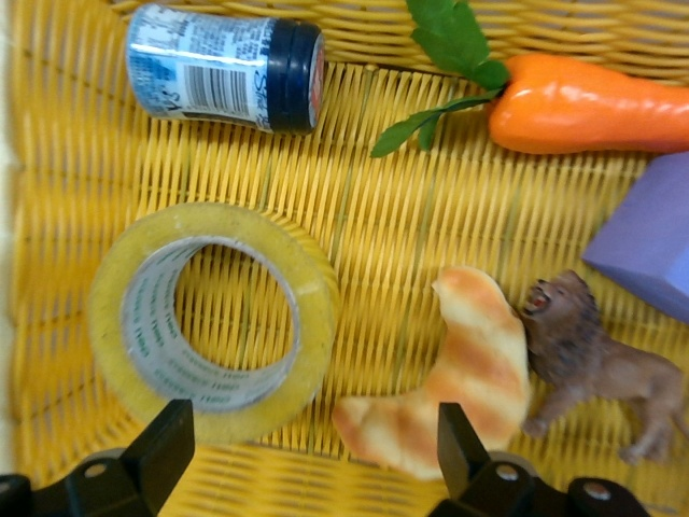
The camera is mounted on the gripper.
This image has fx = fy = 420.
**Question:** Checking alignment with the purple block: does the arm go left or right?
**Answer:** right

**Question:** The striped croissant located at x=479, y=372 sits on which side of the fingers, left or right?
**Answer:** right

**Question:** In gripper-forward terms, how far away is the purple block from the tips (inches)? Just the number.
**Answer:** 0.8

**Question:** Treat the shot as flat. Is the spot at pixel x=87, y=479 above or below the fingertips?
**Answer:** below

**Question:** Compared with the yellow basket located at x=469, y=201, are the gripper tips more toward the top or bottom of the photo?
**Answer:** bottom

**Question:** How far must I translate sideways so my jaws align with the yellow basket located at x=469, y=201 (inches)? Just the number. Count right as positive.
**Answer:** 3.0

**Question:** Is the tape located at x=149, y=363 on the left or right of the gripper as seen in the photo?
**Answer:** left

